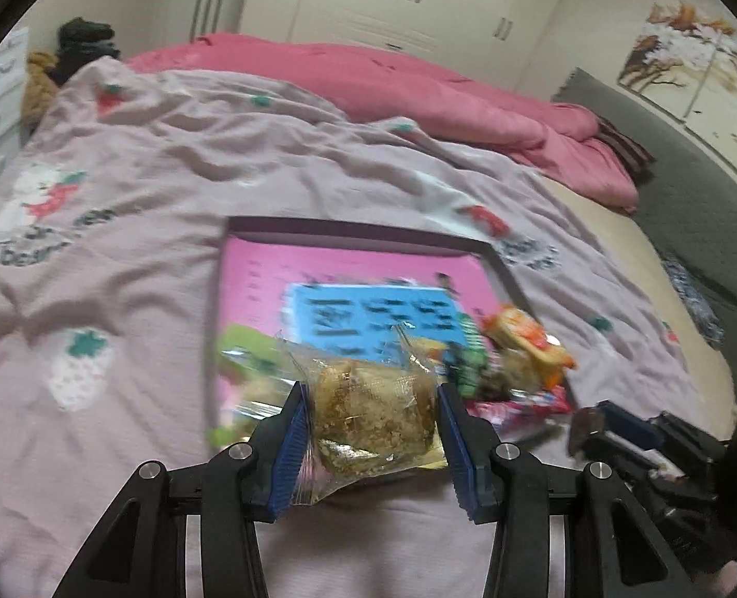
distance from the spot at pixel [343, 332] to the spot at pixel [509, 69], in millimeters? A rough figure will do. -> 3087
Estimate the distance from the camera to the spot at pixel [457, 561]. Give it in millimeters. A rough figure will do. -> 159
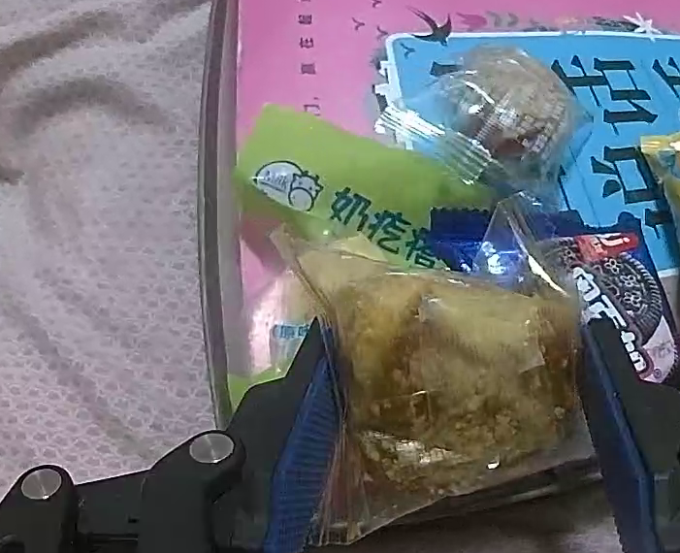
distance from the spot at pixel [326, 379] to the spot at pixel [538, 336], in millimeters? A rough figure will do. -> 43
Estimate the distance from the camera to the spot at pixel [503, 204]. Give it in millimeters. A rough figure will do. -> 167
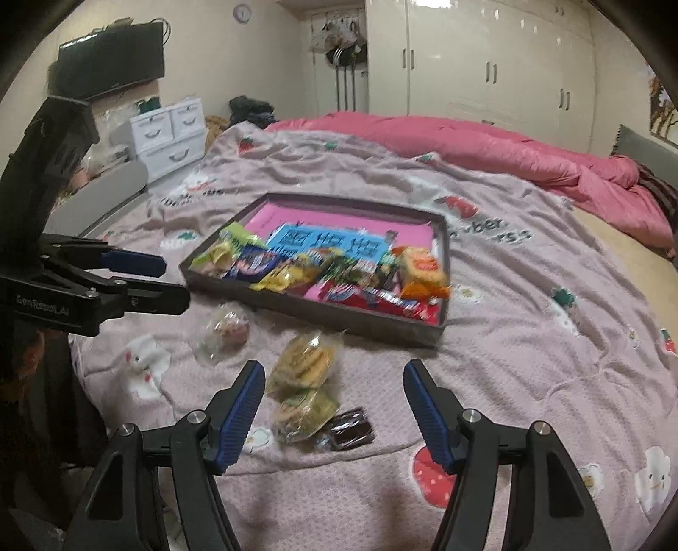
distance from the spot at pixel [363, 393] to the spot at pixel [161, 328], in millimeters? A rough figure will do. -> 227
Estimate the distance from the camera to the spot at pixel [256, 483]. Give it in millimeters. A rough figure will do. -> 143
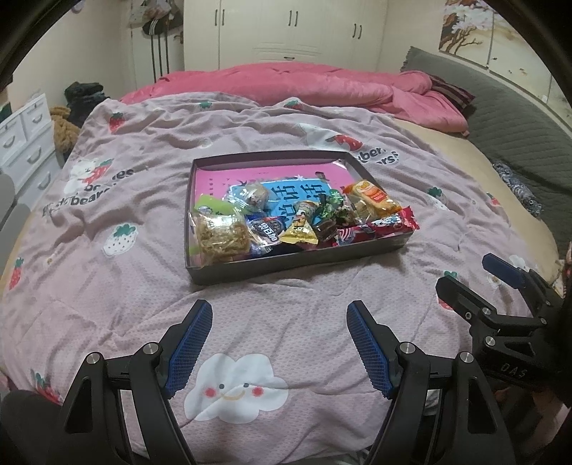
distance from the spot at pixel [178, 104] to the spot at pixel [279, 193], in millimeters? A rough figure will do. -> 450
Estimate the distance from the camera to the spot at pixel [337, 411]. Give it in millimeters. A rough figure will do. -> 161
